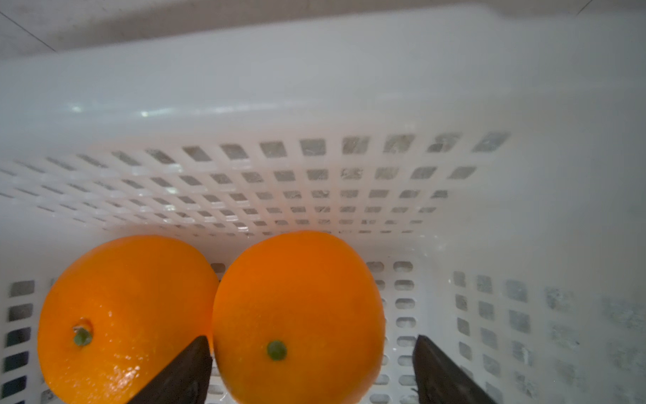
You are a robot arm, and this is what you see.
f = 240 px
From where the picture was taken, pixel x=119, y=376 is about 83 mm away.
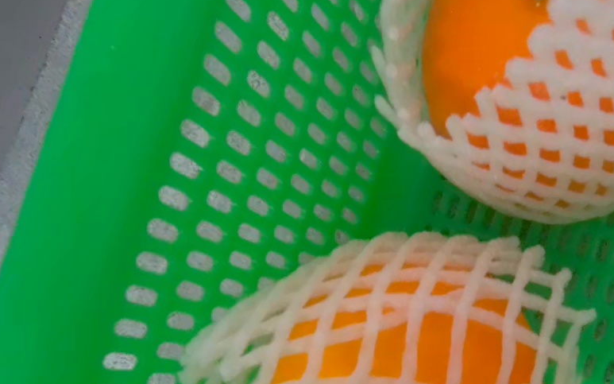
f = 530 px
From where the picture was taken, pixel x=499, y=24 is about 121 mm away.
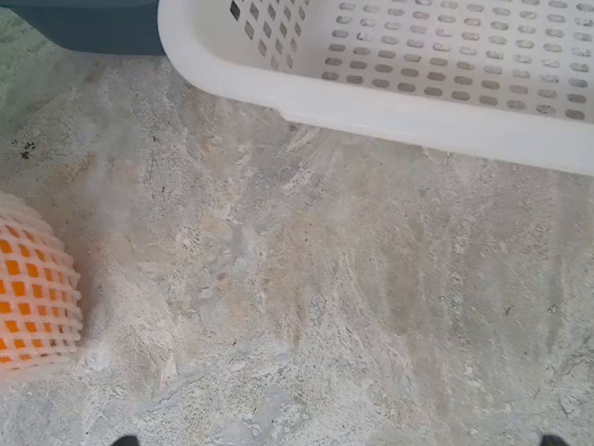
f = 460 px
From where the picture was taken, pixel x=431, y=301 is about 244 mm away.
